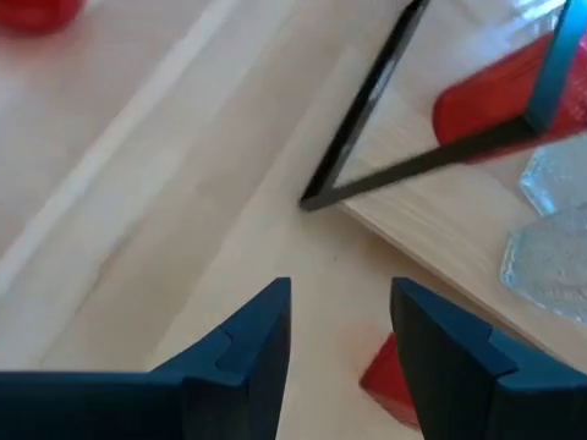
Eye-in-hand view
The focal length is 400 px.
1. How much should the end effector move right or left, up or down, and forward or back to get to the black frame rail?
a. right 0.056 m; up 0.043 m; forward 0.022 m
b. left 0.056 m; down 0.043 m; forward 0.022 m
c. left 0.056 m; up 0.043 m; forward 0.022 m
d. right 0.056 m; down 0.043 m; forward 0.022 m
a.
